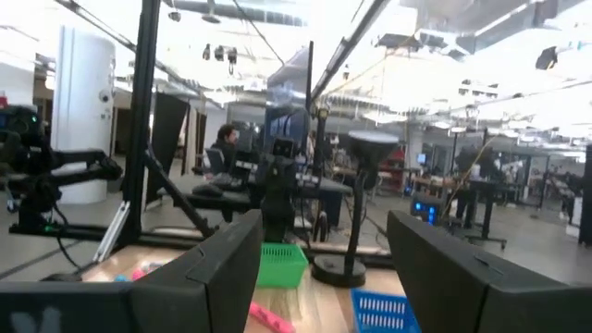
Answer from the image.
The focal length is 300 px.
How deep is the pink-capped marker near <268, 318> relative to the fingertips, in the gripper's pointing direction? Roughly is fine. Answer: ~10 inches
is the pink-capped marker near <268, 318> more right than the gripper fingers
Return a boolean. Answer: false
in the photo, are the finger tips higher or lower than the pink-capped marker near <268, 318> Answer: higher
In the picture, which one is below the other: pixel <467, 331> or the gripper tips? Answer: pixel <467, 331>
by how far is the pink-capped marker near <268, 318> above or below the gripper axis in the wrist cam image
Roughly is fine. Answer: down 13 inches
